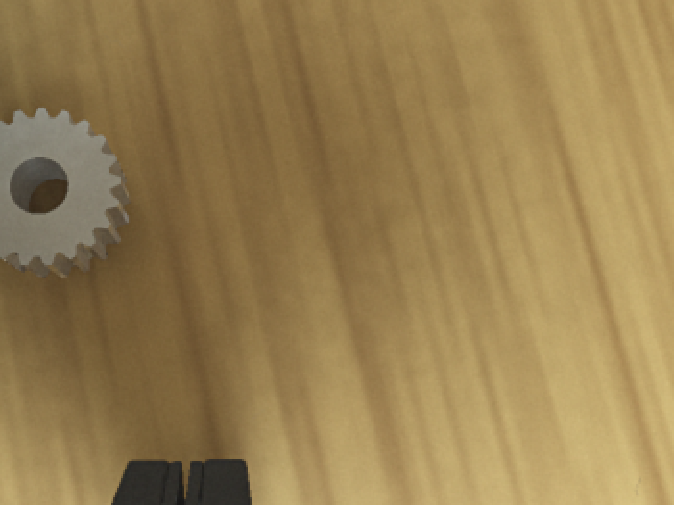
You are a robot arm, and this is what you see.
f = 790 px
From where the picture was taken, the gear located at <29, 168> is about 10.3 cm away.
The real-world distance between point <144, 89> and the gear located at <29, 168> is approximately 2.1 cm.
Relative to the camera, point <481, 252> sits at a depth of 11.6 cm.
